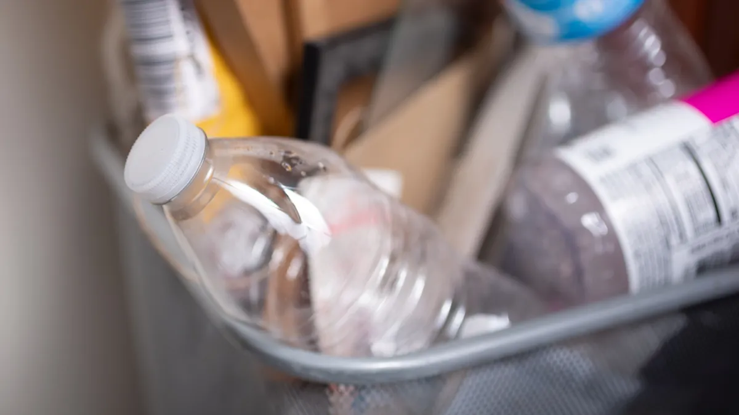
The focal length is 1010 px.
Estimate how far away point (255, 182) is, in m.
0.373
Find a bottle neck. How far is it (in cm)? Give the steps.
Location: (196, 190)
Endpoints: (178, 220), (213, 150)
Size in pixels = sqrt((213 - 178)^2 + (220 - 150)^2) = 78 px
Actual size: about 2.7 cm
Depth = focal length * actual size / size in pixels = 1010 * 2.7 / 78 = 35.0 cm
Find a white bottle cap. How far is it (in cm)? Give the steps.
Location: (165, 158)
Endpoints: (140, 194), (189, 122)
Size in pixels = sqrt((189 - 140)^2 + (194 - 122)^2) = 87 px
Actual size: about 2.9 cm
Depth = focal length * actual size / size in pixels = 1010 * 2.9 / 87 = 33.7 cm
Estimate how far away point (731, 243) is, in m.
0.409
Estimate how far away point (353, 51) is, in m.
0.485
